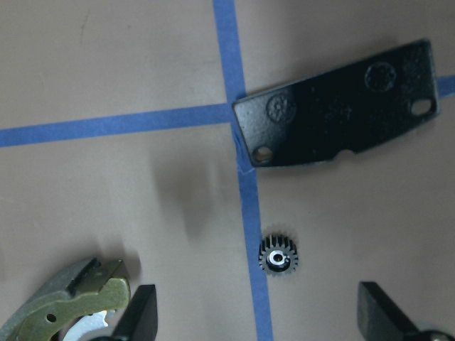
- Which way should the camera pan to push the olive-green brake shoe out of the frame as quickly as possible: left or right?
= right
- Does hugging the left side of the frame give more or less clearance from the olive-green brake shoe than hugging the right side?
= less
